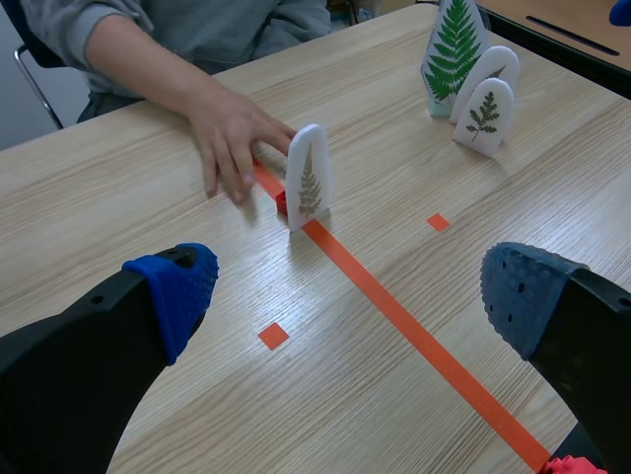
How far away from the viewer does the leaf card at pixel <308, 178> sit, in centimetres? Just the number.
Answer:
36.3
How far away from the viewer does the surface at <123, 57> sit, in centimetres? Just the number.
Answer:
45.4
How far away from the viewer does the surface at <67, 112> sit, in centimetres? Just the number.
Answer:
78.4
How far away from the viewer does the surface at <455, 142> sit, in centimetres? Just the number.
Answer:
48.8
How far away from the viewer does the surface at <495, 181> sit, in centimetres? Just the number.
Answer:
45.1
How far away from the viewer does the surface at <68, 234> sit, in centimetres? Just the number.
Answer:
39.4
